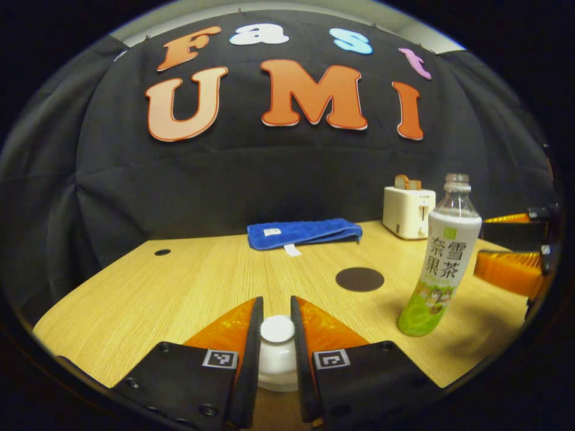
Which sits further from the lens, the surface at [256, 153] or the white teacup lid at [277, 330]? surface at [256, 153]
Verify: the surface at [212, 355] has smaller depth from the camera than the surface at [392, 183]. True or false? True
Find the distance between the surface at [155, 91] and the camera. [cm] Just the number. 42.0
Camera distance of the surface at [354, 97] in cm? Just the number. 50.6
